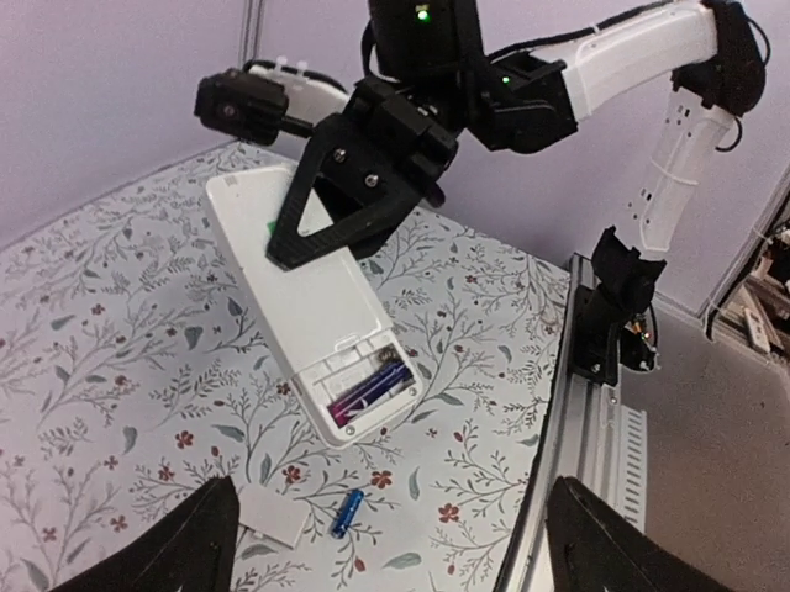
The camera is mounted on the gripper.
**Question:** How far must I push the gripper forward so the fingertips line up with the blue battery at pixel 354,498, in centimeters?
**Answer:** 14.1

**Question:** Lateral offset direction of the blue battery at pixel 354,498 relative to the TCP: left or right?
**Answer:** left

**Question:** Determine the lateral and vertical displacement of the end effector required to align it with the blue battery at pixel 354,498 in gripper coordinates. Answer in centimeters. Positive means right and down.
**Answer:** -2.9, 18.6

